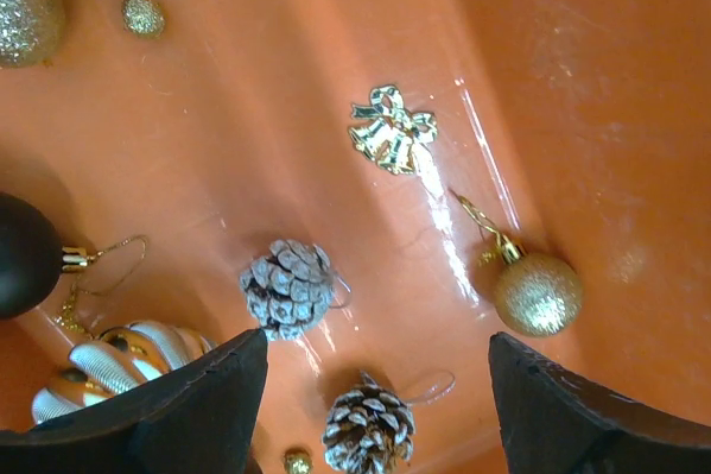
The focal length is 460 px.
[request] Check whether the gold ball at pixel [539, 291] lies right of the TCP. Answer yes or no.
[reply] yes
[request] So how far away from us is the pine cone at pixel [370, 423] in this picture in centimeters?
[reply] 21.0 cm
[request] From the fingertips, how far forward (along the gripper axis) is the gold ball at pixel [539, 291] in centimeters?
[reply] 4.2 cm
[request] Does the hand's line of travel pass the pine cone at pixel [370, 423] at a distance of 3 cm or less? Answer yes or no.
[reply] no
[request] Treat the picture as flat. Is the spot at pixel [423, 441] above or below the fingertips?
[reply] below
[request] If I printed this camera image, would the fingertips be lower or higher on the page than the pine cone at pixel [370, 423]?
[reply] higher
